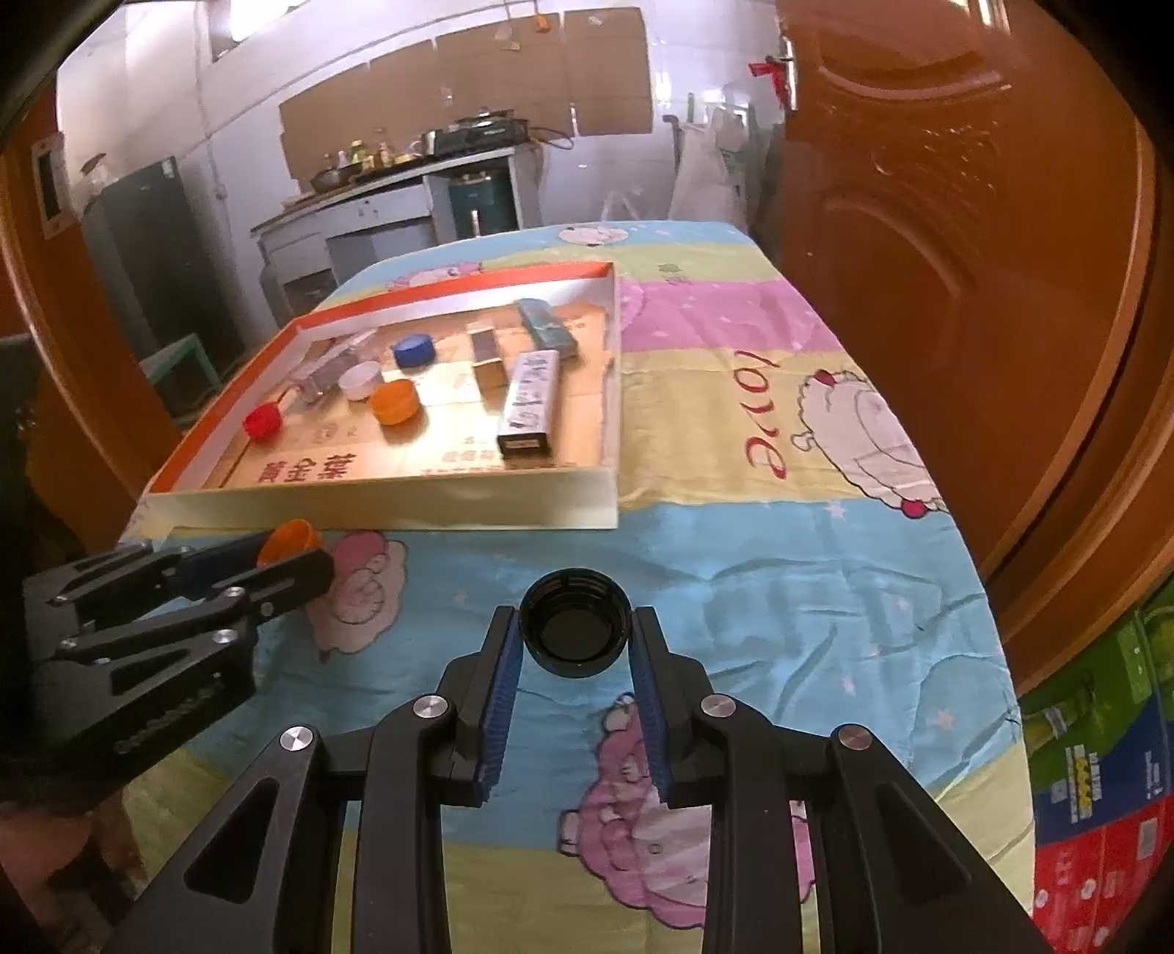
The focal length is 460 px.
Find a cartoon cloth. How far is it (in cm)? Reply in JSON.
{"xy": [789, 538], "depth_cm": 16.8}
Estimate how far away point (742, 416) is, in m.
0.22
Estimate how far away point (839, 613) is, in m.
0.14
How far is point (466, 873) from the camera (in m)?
0.10
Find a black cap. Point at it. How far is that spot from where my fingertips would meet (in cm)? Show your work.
Where the fingertips would meet: pixel (582, 628), depth ~ 12.9 cm
Black cap: pixel (577, 614), depth ~ 12.5 cm
Ahead = object depth - fingertip depth = 12.5 - 12.9 = -0.4 cm
Right of the fingertips ~ -0.2 cm
Down from the fingertips ~ -0.5 cm
Distance = sqrt(ahead**2 + right**2 + down**2) = sqrt((-0.4)**2 + (-0.2)**2 + (-0.5)**2) = 0.7 cm
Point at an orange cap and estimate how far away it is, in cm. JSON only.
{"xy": [393, 402], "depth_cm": 24.0}
